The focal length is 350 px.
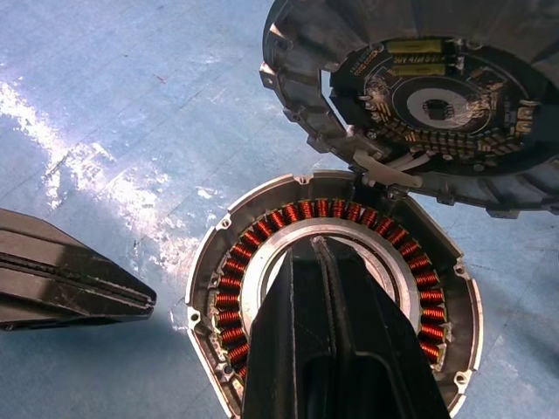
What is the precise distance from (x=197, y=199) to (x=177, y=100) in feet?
0.218

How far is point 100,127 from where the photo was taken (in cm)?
19.0

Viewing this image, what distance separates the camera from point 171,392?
0.436ft

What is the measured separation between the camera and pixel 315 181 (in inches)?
5.30

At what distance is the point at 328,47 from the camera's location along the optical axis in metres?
0.078

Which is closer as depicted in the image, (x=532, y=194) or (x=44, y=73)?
(x=532, y=194)

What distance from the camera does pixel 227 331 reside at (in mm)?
117

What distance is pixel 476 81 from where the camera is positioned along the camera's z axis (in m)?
0.074

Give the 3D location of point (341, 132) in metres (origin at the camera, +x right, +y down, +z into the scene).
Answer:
(0.021, -0.025, 0.110)

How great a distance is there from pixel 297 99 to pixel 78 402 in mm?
138

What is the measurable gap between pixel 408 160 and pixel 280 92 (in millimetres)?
46

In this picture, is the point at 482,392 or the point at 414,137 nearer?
the point at 414,137

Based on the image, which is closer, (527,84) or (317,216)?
(527,84)

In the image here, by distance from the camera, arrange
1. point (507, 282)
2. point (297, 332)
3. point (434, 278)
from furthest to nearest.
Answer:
1. point (507, 282)
2. point (434, 278)
3. point (297, 332)

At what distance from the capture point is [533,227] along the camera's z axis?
160 mm

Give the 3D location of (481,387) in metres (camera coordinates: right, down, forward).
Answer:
(0.078, 0.068, 0.132)

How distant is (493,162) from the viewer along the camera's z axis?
0.306ft

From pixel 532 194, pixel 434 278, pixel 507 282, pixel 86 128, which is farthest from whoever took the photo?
pixel 86 128

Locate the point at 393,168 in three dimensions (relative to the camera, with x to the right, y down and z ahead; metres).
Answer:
(0.039, -0.014, 0.115)

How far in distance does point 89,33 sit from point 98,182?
0.118 metres

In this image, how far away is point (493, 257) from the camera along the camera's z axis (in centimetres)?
15.4

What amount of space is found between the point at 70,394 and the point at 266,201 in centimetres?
10.7

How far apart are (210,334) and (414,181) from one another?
8.5 cm
